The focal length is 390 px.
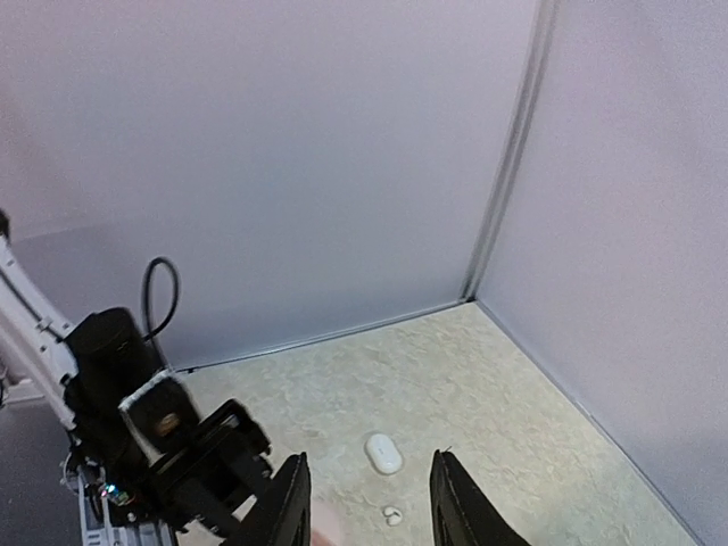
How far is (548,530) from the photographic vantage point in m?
0.438

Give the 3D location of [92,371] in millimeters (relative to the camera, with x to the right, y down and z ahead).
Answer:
(-197, 72, 227)

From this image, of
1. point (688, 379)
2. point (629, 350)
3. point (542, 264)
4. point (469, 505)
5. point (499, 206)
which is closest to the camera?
point (469, 505)

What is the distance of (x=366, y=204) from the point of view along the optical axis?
660 mm

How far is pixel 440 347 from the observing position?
74.4 centimetres

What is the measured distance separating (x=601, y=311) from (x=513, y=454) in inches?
11.55

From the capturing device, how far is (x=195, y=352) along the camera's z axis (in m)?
0.666

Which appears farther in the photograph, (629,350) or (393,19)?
(629,350)

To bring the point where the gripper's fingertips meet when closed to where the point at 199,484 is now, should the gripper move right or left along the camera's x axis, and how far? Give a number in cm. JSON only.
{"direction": "left", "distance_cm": 10.3}

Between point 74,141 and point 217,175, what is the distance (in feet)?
0.699

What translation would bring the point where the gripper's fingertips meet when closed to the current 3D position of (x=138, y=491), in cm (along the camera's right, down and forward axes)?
(-15.0, 9.2, 10.3)

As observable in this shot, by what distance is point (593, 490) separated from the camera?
1.611 ft

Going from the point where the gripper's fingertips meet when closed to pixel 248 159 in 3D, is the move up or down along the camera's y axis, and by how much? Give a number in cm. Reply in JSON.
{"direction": "up", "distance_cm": 21.1}

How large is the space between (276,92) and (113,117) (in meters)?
0.224

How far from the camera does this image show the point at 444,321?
81.3cm

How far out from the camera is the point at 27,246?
0.416 m

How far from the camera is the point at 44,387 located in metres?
0.314

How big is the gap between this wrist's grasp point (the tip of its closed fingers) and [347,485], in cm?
46.6

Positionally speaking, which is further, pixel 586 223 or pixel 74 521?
pixel 586 223

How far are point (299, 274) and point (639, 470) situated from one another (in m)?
0.738

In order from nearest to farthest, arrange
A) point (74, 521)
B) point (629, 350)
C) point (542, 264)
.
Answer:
point (74, 521) < point (629, 350) < point (542, 264)

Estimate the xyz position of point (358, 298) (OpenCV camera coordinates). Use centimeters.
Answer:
(-1.3, 5.5, 78.0)

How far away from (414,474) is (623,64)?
71.9 centimetres

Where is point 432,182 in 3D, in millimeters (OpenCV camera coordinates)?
(124, -163, 695)

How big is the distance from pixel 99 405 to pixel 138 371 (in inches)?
2.12

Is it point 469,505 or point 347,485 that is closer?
point 469,505

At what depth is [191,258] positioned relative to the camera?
56.5cm
